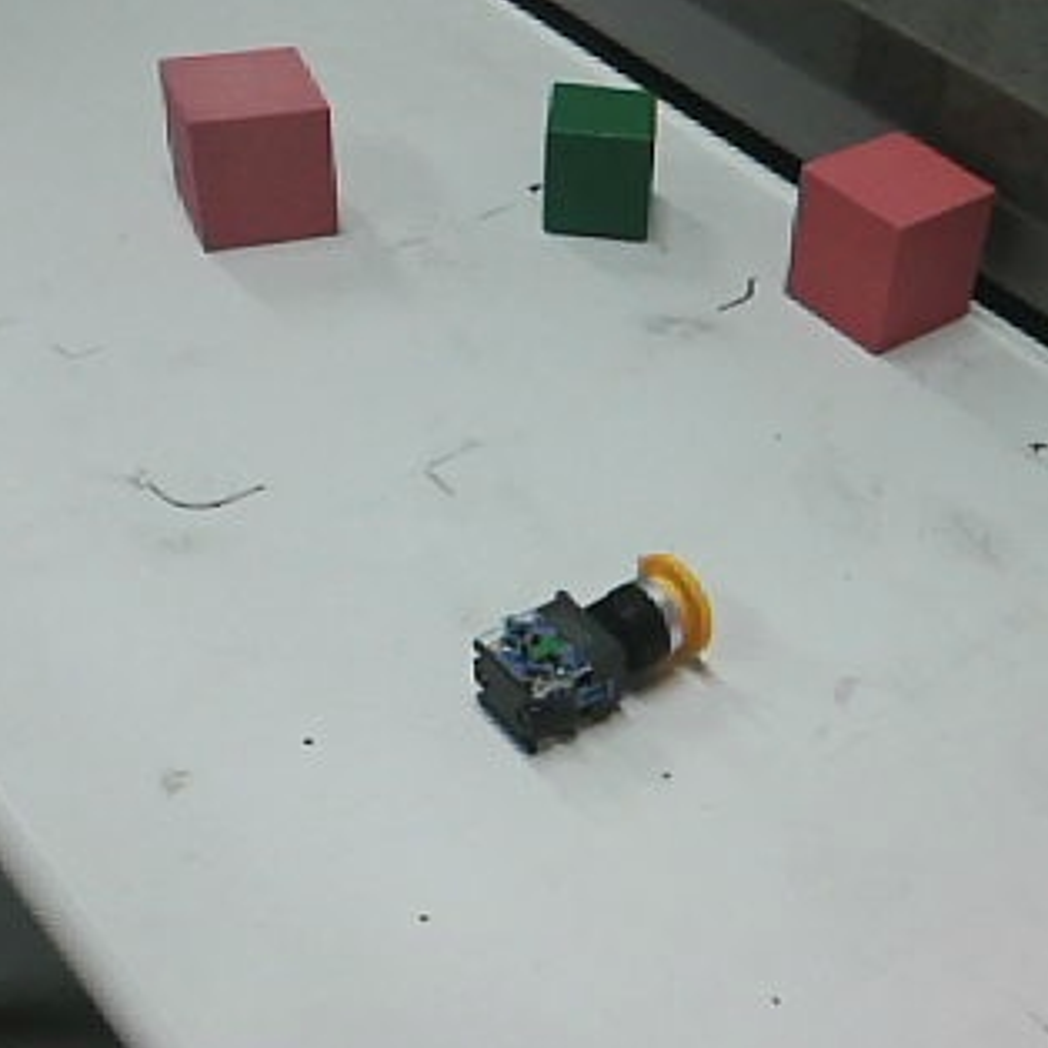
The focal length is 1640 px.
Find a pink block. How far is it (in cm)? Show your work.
Pixel: (248, 111)
Opposite edges: (174, 156), (329, 137)
Span in the image = sqrt((329 - 174)^2 + (156 - 137)^2) = 156 px
True span: about 6.5 cm
Distance = focal length * true span / span in the image = 1640 * 6.5 / 156 = 68.3 cm
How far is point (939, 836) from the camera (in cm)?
52.9
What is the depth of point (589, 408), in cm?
66.8
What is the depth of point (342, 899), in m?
0.491
